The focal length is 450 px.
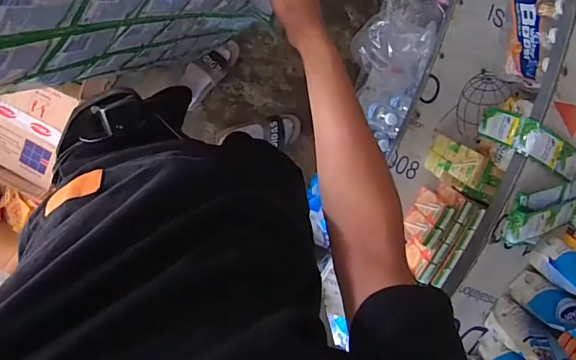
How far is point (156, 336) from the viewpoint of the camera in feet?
0.90

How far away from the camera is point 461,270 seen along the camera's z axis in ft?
1.95

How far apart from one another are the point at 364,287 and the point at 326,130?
0.18 m

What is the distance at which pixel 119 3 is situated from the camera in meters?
0.28

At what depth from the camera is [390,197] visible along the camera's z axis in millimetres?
465

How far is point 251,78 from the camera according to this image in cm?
145.5

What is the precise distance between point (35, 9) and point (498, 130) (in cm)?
60.1

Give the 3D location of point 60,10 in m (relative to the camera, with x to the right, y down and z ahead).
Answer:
(-0.132, -0.101, 0.226)

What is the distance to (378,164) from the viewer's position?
18.77 inches

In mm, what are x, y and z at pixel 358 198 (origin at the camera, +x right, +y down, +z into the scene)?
(75, 20, 469)

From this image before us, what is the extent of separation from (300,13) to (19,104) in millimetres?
975

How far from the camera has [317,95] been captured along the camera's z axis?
1.654 ft

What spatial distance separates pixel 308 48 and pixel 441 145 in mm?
570

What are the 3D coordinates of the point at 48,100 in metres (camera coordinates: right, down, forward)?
(-0.655, -0.215, 1.088)

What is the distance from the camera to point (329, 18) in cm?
141.2

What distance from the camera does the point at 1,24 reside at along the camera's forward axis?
0.18 m
